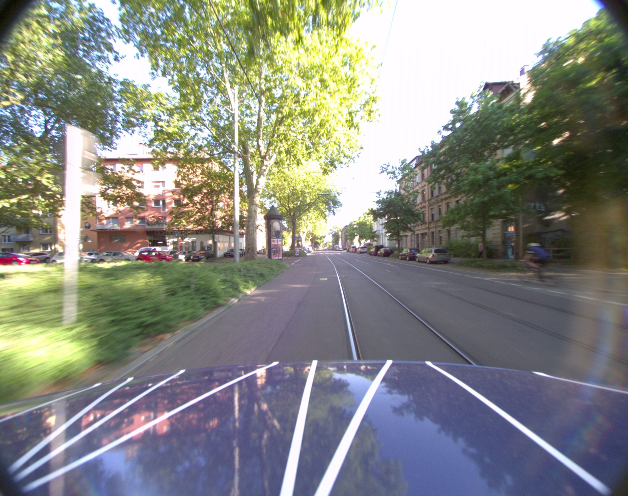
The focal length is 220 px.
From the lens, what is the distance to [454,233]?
27340 mm

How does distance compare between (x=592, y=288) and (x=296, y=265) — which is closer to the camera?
(x=592, y=288)

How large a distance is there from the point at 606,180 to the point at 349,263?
54.5 feet

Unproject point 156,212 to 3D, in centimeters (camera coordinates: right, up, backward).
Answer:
(-2524, 598, -3500)

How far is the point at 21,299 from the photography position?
4.01 meters

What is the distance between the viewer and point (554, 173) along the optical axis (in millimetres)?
11204

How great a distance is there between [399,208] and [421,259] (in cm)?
841

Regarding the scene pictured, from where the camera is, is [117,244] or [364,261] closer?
[364,261]

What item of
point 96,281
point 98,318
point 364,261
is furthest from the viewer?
point 364,261

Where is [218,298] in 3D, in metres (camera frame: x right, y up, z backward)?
(-2.76, -1.39, -6.30)

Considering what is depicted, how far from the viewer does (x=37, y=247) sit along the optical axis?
3481 cm

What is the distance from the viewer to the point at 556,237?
18.2 m

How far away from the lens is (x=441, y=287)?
28.6 feet

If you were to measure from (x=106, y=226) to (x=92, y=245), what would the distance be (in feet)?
35.8

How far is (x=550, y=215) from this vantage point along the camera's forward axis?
18.1m

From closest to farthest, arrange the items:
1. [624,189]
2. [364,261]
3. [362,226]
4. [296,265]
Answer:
[624,189] → [296,265] → [364,261] → [362,226]

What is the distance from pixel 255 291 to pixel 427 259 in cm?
1739

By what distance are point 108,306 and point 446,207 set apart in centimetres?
3343

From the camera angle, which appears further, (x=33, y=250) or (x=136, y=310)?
(x=33, y=250)

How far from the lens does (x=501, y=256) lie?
800 inches

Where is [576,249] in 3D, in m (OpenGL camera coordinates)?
(16.84, 0.08, -14.21)

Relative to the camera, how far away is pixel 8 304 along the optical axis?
3511 millimetres

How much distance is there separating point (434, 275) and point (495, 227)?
9612 mm
